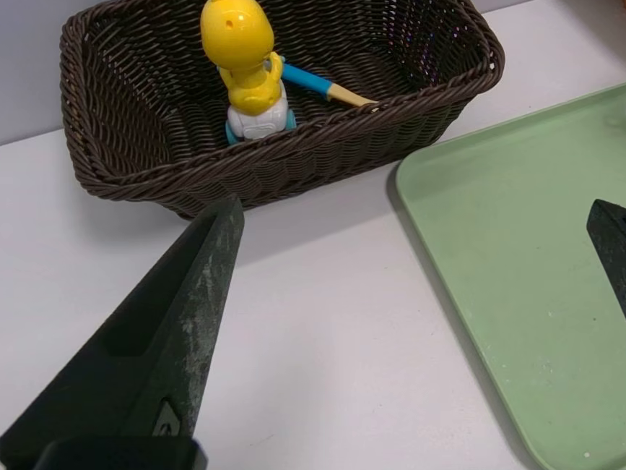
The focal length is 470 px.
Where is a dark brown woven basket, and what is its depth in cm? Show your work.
Position in the image: (281, 173)
Endpoints: (63, 126), (495, 35)
Size in pixels = √((495 − 63)² + (126 − 35)²) = 441 px
Real size ≈ 30.4 cm
Distance from the camera = focal length × real size / size in pixels = 470 × 30.4 / 441 = 32.4 cm
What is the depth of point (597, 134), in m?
0.41
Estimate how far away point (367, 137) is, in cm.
33.8
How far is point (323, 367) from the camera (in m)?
0.32
